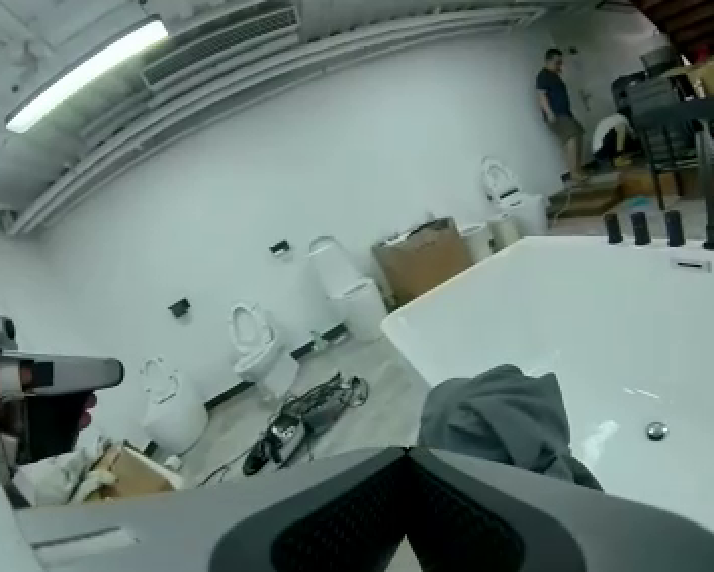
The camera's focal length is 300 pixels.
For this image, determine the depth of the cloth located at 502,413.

33.4 centimeters

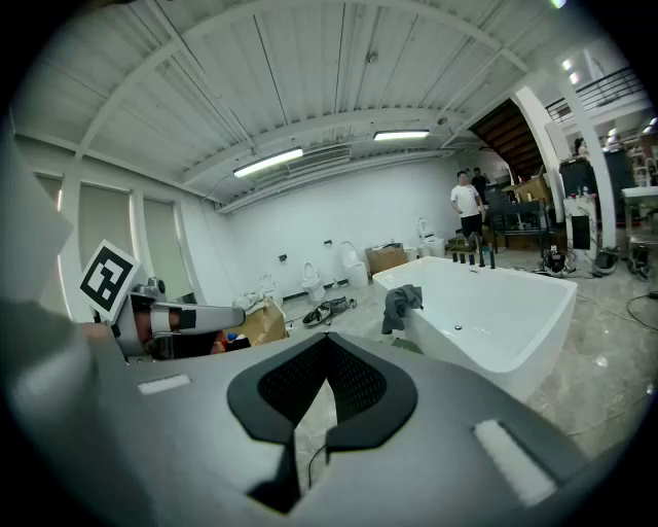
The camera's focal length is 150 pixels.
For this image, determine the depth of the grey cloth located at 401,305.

84.6 centimeters

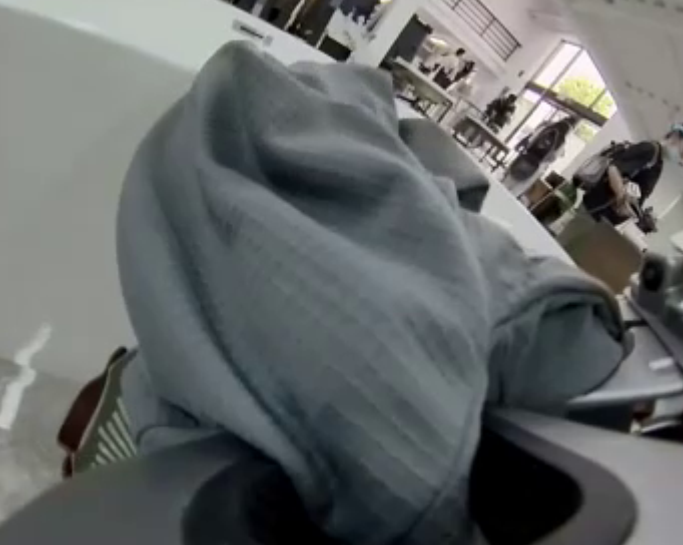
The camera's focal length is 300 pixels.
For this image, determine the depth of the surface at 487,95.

720.3 centimeters

